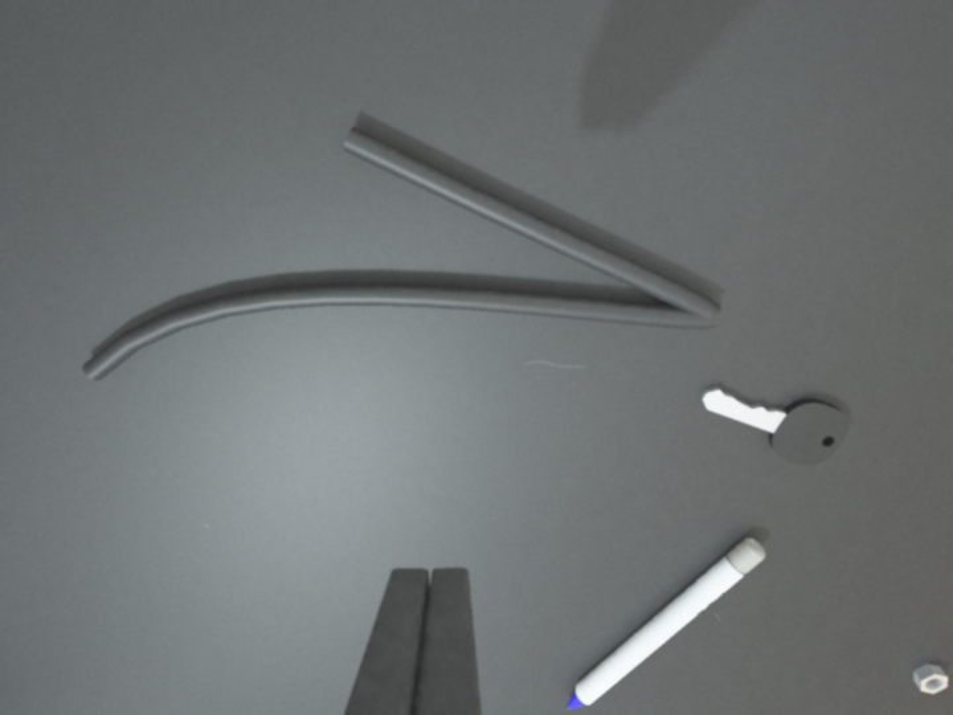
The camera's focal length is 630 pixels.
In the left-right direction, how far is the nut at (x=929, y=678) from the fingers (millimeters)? Right 183 millimeters.
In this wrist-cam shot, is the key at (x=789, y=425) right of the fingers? Yes.
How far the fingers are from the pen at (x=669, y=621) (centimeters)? 15.5 centimeters.
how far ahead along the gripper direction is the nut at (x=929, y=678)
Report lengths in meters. 0.082 meters.
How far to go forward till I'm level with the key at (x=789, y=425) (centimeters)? 8.9 centimeters.
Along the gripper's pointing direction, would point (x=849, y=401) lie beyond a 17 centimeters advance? No.
